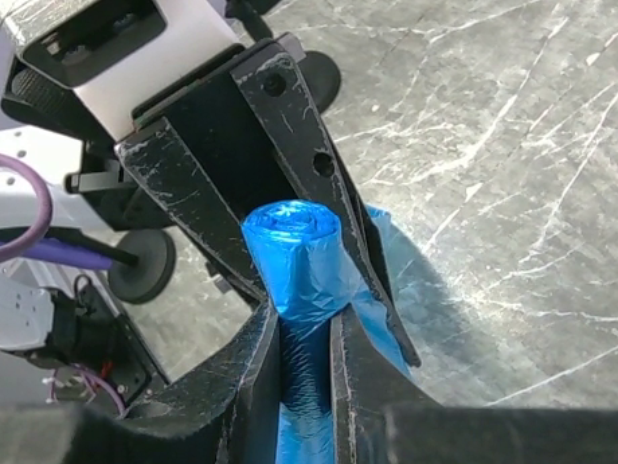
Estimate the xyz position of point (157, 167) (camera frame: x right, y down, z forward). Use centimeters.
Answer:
(-5.3, -2.2, 18.7)

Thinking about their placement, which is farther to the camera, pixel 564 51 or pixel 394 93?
pixel 394 93

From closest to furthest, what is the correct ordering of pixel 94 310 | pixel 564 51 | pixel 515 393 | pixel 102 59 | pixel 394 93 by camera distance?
1. pixel 102 59
2. pixel 515 393
3. pixel 564 51
4. pixel 394 93
5. pixel 94 310

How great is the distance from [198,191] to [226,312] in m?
0.500

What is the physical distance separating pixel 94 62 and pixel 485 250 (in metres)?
0.460

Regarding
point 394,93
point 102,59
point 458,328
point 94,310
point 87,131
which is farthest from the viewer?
point 94,310

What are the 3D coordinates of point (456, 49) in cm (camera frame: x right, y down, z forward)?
(18.4, -22.8, 65.7)

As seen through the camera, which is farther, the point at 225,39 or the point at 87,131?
the point at 87,131

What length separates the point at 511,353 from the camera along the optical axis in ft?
1.661

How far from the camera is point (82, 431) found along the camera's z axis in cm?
3.5

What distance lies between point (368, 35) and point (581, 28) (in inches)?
10.52

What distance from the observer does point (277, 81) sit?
0.619 feet

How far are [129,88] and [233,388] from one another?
137mm

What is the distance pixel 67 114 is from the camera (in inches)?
10.22

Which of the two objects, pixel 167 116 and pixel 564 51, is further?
pixel 564 51

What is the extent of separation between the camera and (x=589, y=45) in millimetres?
580

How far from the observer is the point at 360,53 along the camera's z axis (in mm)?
722

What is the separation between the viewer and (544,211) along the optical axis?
0.539 metres

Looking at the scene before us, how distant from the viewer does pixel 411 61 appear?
680 mm

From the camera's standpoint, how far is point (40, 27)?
0.162 meters

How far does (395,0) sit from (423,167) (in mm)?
265

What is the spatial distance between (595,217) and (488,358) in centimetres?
17.7

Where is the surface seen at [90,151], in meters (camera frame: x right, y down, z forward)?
(-0.126, -0.046, 0.309)
